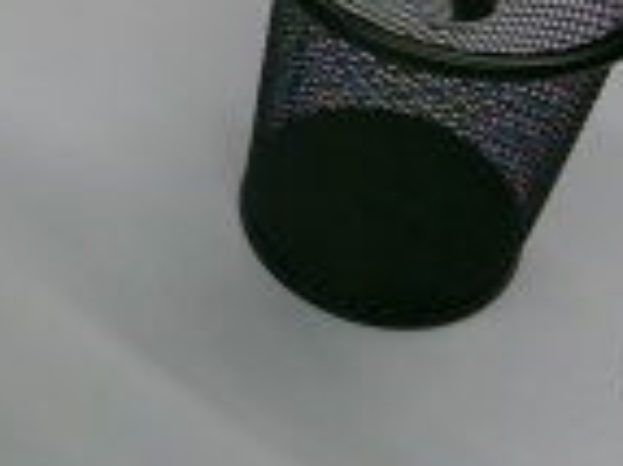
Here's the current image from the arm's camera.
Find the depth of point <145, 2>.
35.1 cm

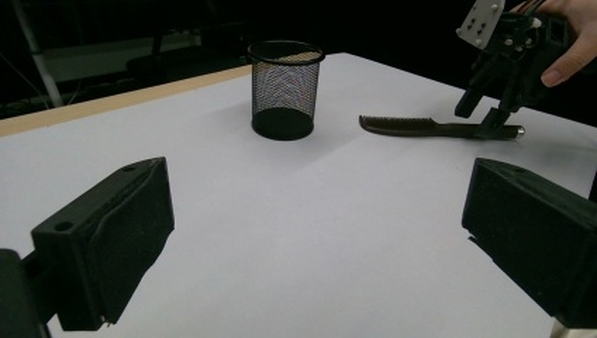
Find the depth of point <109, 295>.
6.5 cm

